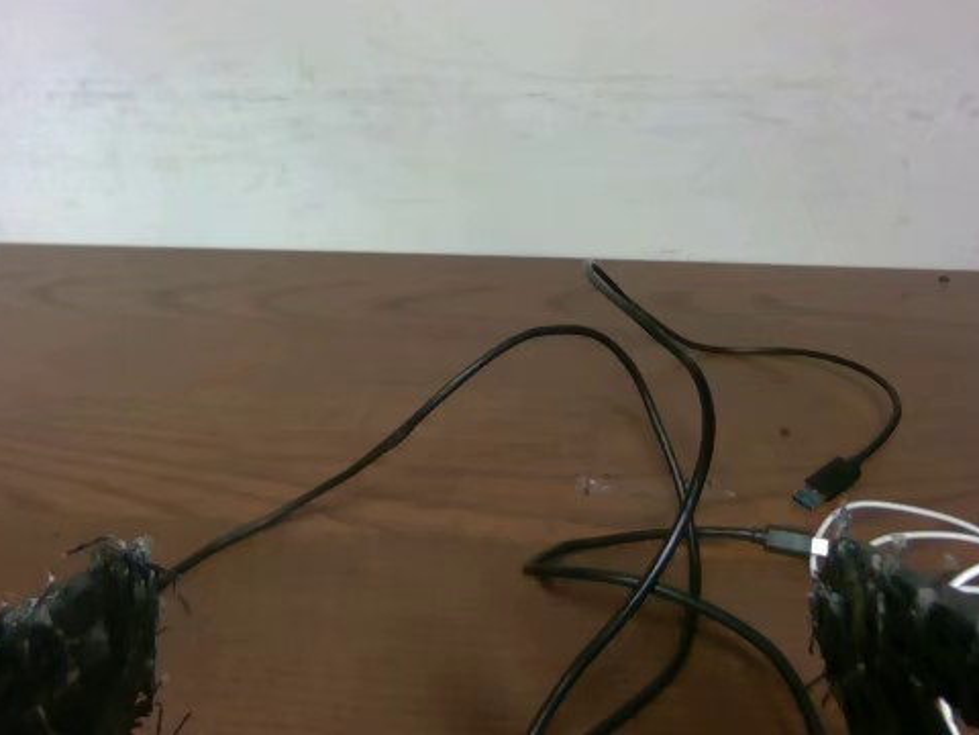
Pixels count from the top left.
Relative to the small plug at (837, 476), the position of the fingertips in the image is lower.
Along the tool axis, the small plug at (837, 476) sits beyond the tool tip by 0.223 meters.
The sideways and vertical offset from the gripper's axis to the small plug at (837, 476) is 0.193 meters to the right and 0.128 meters down.
